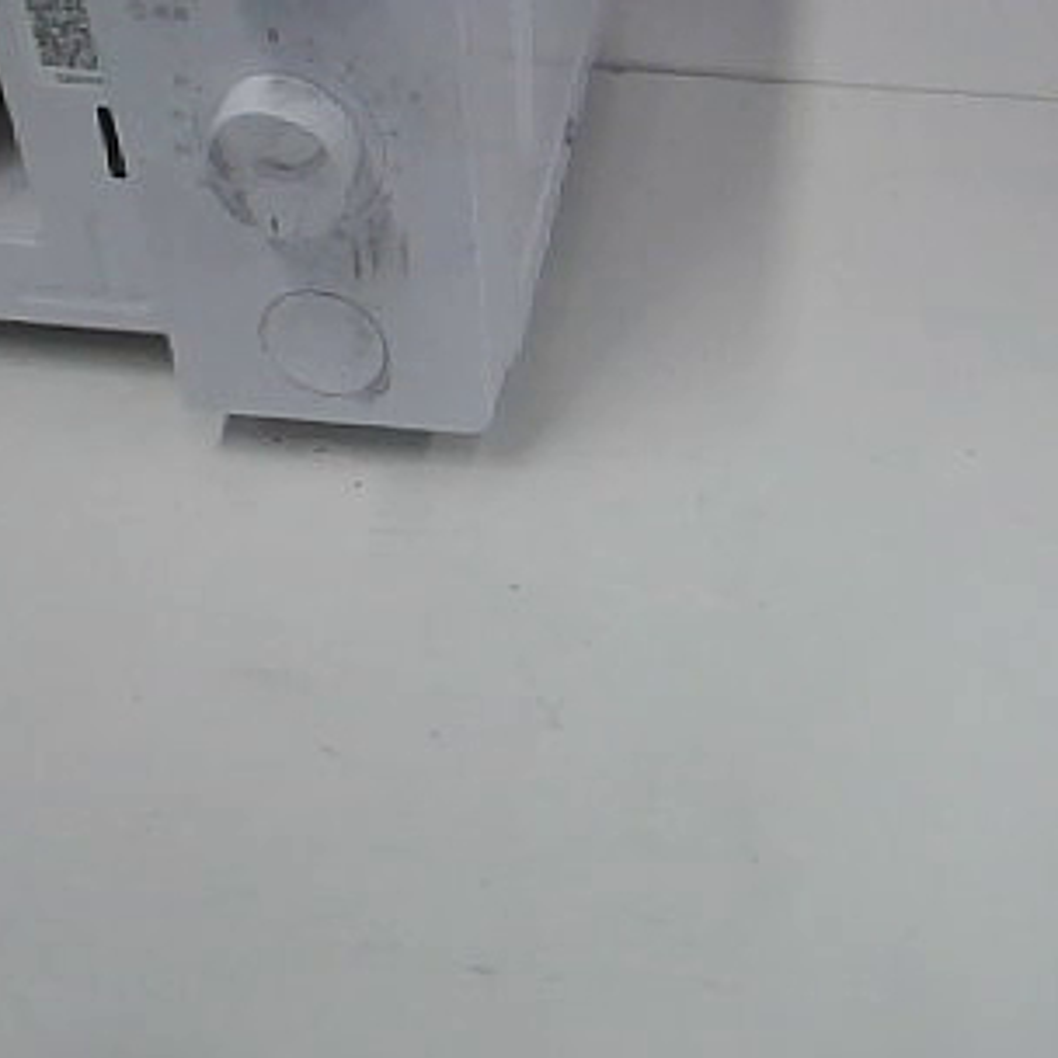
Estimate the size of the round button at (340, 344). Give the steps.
Real size ~ 3.5 cm
Opposite edges: (262, 344), (384, 344)
Size in pixels = 384 - 262 = 122 px
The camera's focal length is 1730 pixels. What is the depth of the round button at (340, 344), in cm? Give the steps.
Distance from the camera = focal length * real size / size in pixels = 1730 * 3.5 / 122 = 49.6 cm
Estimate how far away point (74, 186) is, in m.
0.47
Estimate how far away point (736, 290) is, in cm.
59.9
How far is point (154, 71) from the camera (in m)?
0.44
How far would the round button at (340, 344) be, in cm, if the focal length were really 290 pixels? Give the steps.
Distance from the camera = focal length * real size / size in pixels = 290 * 3.5 / 122 = 8.3 cm
